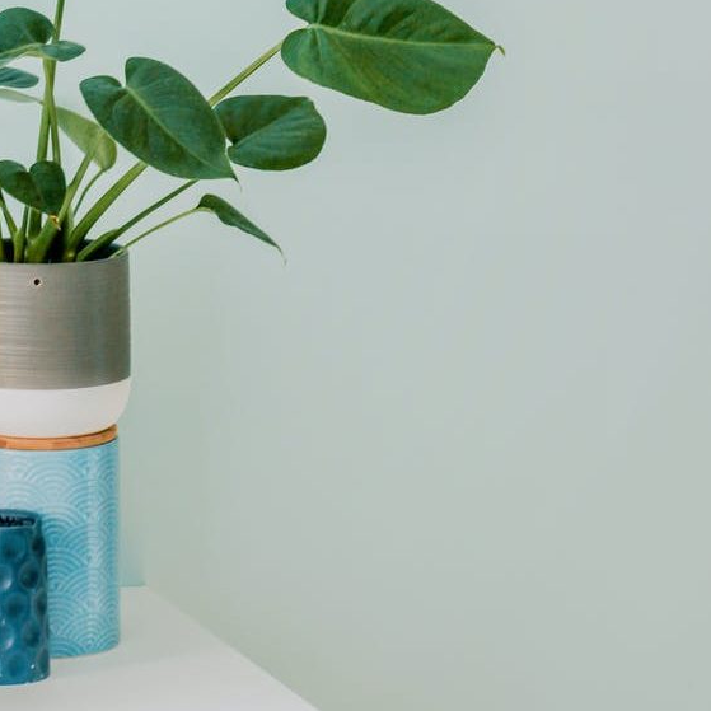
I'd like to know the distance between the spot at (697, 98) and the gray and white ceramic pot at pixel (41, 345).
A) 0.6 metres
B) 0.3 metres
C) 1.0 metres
A)
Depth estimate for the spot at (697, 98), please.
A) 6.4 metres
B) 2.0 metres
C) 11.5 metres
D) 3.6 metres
B)
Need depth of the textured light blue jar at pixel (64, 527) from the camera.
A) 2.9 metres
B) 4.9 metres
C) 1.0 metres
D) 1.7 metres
D)
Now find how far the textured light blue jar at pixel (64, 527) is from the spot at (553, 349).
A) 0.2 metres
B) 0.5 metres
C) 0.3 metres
B)
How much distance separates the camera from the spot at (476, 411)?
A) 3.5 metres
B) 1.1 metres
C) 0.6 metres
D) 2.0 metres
D)
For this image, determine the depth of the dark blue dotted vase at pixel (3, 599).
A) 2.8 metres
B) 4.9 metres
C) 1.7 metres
C)
